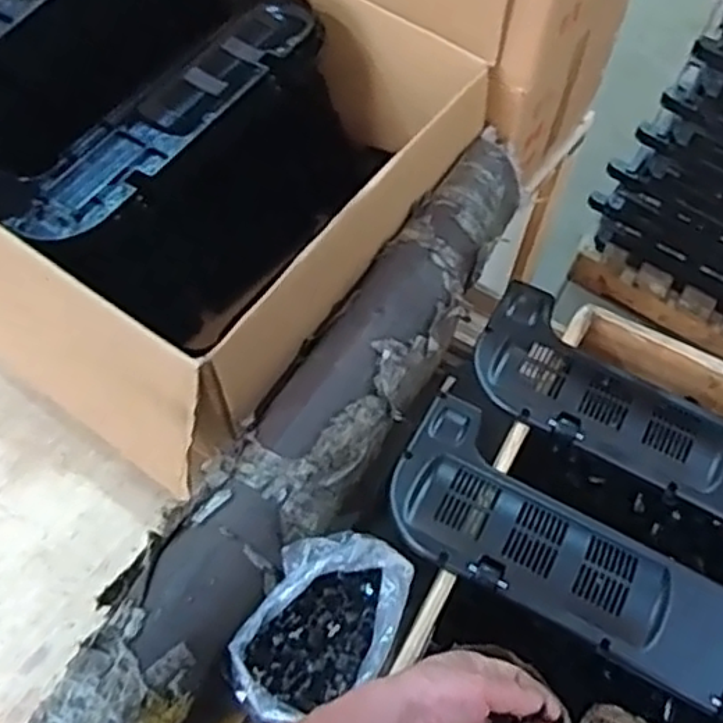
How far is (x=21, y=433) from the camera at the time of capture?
105.3cm

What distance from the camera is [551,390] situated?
0.84 metres

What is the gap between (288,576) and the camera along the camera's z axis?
0.76 m

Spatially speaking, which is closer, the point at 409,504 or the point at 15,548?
the point at 409,504

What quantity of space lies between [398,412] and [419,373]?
53 millimetres

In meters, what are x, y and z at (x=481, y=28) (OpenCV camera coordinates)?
(0.150, -0.412, 0.956)

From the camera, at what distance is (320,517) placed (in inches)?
31.86

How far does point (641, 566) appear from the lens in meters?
0.74

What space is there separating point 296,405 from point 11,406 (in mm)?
452

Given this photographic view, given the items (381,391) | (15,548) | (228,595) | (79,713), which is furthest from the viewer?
(15,548)

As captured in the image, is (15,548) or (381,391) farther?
(15,548)

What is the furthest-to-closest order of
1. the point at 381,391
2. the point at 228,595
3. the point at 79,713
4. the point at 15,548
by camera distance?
1. the point at 15,548
2. the point at 381,391
3. the point at 228,595
4. the point at 79,713

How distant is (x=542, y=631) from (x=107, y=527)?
514 millimetres

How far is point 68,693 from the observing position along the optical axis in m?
0.70

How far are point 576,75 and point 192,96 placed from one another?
1.835 ft

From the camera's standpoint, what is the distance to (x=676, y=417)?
818mm

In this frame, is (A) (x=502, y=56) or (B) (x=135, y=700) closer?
(B) (x=135, y=700)

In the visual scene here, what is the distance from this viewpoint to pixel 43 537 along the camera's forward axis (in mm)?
963

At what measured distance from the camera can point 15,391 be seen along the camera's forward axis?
1064 mm

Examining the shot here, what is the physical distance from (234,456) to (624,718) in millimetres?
457

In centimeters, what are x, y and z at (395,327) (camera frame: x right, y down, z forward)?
(3.9, -3.9, 87.3)

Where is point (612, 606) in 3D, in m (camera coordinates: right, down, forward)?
(0.229, 0.221, 0.724)

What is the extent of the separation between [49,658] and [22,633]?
0.154 ft
